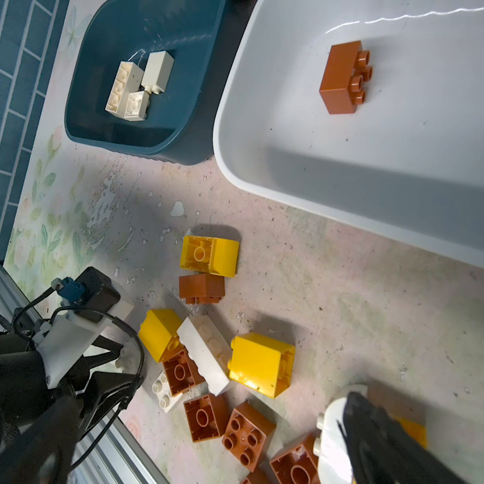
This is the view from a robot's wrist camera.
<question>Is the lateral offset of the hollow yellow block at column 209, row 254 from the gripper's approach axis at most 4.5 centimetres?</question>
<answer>yes</answer>
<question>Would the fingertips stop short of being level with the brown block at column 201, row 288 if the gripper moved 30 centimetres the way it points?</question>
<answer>no</answer>
